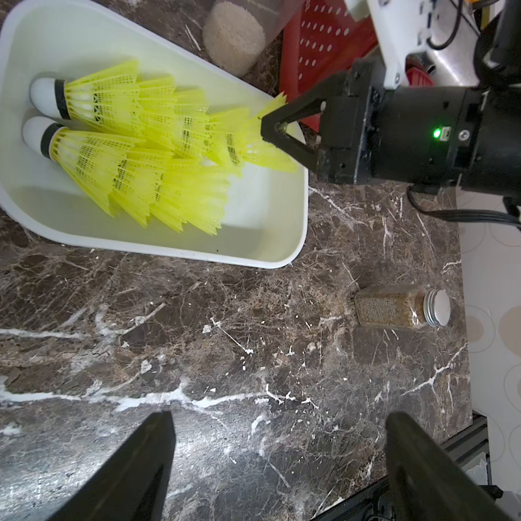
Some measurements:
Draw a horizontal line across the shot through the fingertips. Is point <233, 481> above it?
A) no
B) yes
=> A
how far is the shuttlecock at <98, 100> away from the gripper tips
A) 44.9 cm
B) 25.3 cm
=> B
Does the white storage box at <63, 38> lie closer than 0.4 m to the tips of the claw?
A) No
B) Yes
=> B
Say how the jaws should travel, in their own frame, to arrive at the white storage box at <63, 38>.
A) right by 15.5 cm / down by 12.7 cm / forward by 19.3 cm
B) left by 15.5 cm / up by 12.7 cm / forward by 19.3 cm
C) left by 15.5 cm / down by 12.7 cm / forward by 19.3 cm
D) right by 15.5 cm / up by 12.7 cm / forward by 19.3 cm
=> B
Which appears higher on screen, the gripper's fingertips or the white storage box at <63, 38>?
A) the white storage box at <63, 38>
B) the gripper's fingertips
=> A
